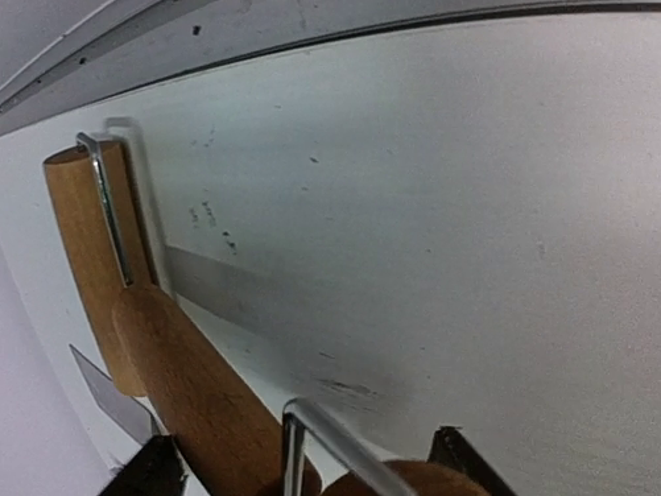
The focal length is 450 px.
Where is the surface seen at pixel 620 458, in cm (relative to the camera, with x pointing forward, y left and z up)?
(8.2, -6.6, -4.8)

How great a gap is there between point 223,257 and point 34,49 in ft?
0.55

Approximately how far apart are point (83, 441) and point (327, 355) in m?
0.57

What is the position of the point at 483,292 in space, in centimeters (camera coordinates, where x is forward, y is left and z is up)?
(8.9, -3.1, -0.9)

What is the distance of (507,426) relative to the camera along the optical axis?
0.322 ft

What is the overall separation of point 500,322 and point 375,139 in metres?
0.05

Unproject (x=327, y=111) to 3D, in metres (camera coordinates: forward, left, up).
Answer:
(0.094, 0.000, 0.029)

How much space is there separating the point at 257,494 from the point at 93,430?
0.49 meters

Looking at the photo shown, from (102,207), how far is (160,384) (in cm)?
6.7

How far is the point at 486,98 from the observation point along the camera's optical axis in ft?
0.24

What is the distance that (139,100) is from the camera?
0.13m

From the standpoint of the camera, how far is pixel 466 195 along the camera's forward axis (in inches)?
3.26

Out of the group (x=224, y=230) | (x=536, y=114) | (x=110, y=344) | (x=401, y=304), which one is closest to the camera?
(x=536, y=114)

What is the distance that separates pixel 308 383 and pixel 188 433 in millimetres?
49

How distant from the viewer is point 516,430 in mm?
97

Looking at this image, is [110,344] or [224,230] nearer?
[224,230]

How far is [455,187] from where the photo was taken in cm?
8.4

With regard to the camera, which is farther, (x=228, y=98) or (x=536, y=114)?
(x=228, y=98)

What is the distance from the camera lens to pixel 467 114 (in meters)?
0.08

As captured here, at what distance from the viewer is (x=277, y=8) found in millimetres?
105

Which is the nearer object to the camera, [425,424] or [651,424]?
[651,424]

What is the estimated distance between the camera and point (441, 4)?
0.08 meters

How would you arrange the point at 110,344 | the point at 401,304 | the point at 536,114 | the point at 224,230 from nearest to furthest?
the point at 536,114 < the point at 401,304 < the point at 224,230 < the point at 110,344
